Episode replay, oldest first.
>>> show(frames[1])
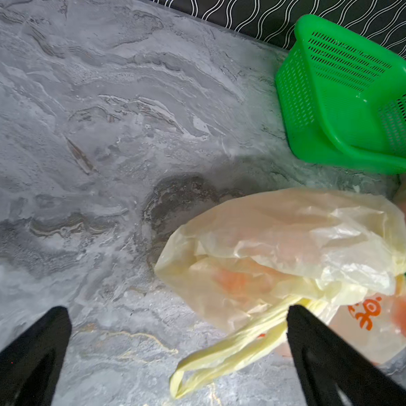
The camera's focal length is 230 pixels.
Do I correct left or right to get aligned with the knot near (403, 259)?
Right
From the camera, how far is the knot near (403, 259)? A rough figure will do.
17 cm
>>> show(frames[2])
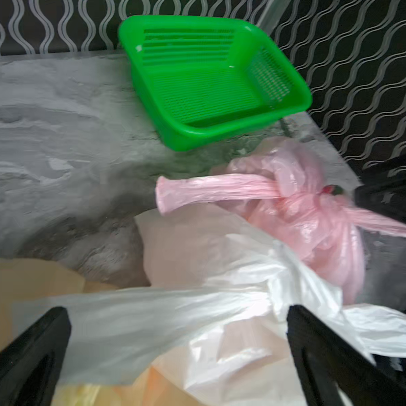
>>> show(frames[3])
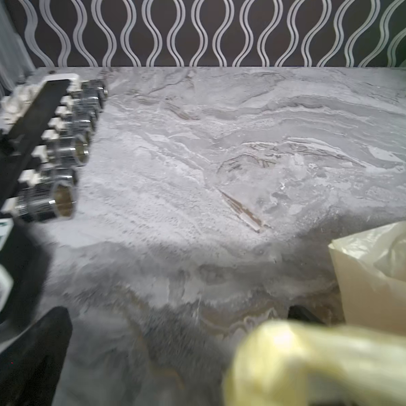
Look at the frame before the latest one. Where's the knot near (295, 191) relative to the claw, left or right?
Right
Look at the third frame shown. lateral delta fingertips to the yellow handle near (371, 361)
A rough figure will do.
5 cm to the right
